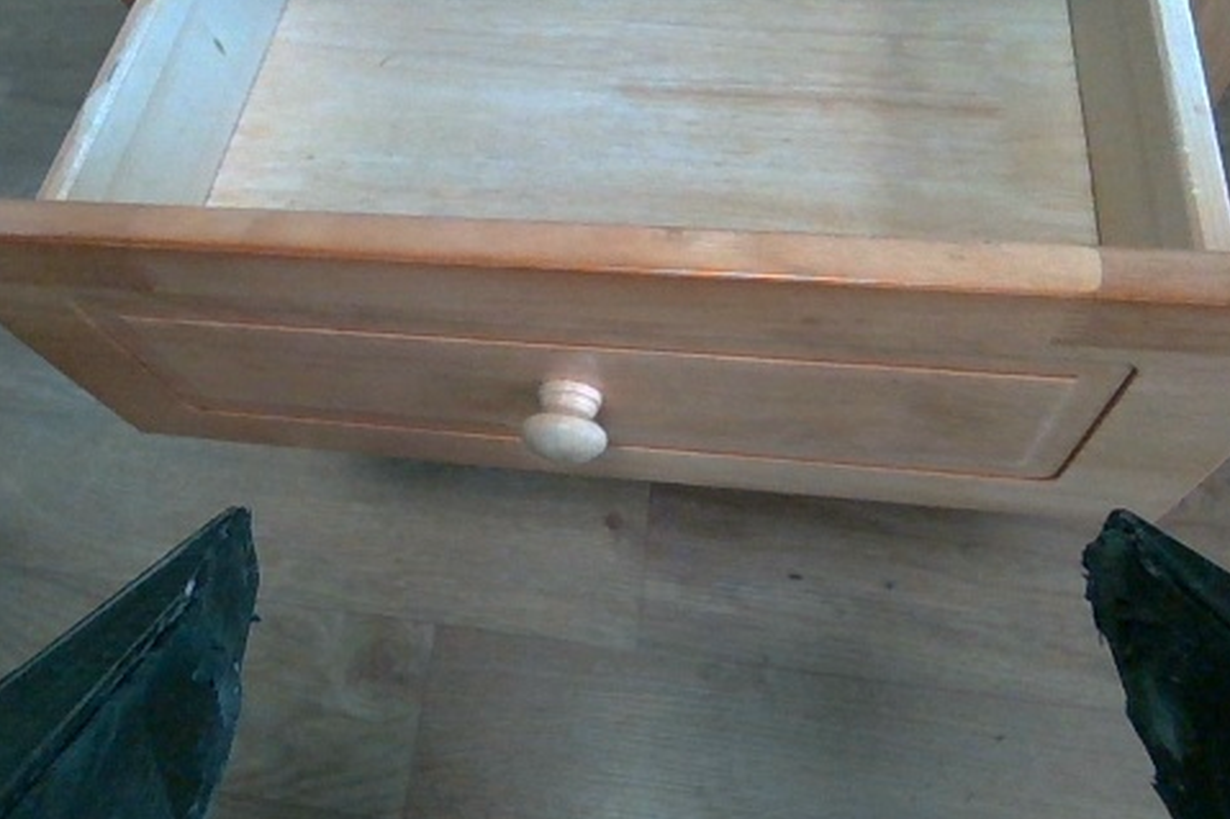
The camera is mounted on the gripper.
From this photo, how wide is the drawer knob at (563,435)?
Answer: Around 2.0 cm across.
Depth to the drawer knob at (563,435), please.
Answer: The camera is 29.1 cm from the drawer knob at (563,435).
